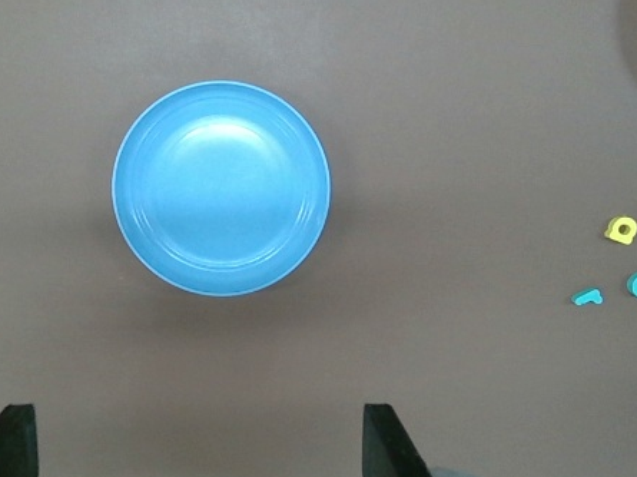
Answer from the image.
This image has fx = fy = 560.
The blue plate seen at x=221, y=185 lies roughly 36.6 centimetres from the fingertips.
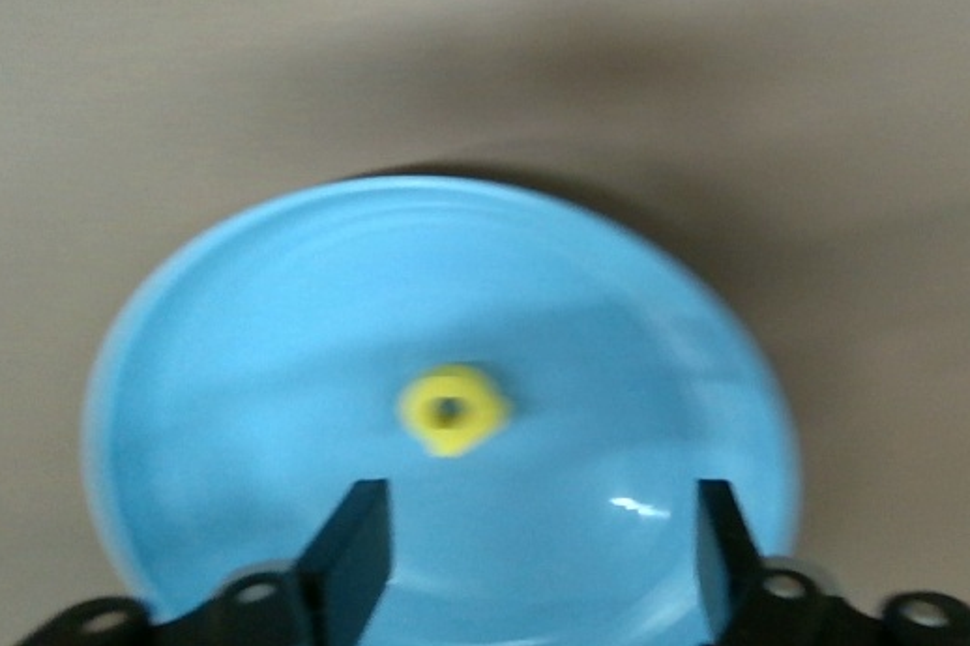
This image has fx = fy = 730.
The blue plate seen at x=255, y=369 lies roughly 9.9 centimetres from the fingertips.
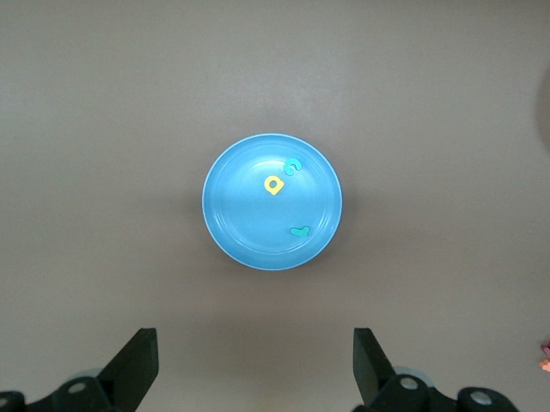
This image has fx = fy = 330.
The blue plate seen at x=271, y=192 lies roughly 33.1 centimetres from the fingertips.
